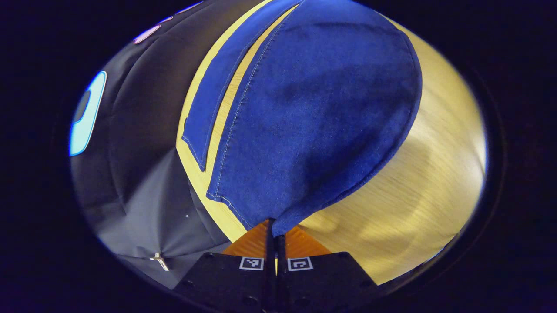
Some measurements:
Is the spot at pixel (347, 231) nearer the camera than the spot at pixel (238, 128) is? Answer yes or no.
=> yes
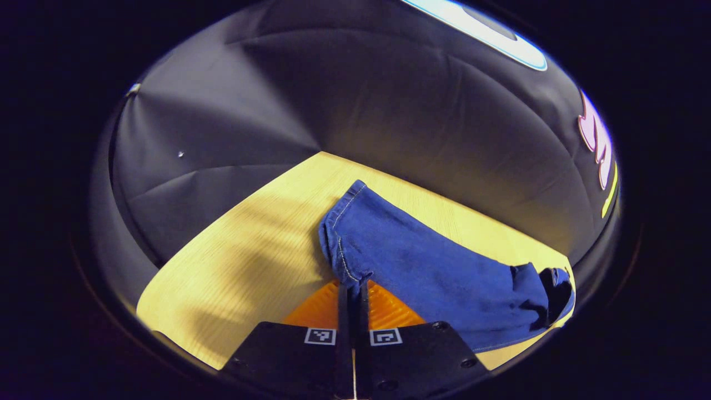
Is the spot at pixel (237, 281) nearer the camera than the spot at pixel (319, 196) is? Answer yes or no.
=> yes
